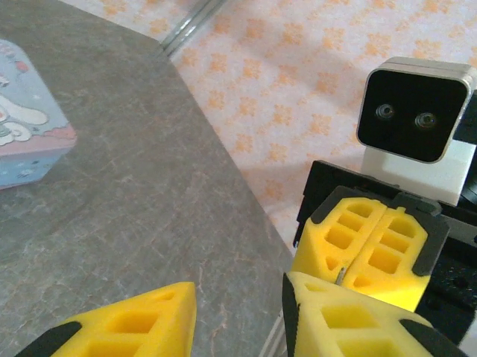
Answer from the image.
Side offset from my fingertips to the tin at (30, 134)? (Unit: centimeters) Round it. 19 left
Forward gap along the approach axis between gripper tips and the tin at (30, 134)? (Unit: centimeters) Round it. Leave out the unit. 18
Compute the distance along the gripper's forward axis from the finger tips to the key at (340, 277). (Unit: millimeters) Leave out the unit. 11
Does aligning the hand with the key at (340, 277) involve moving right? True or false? True
